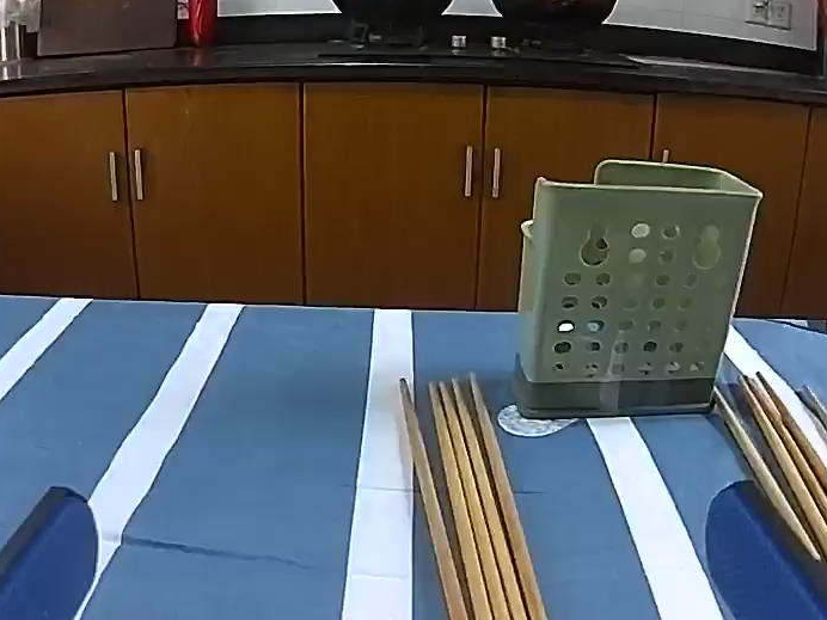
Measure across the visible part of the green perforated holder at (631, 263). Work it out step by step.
Actual size ≈ 15.4 cm
Opposite edges: (631, 414), (644, 162)
Size in the image = √((644 − 631)² + (414 − 162)²) = 252 px
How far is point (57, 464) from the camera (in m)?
0.352
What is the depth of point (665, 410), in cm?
42.8
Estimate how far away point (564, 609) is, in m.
0.278
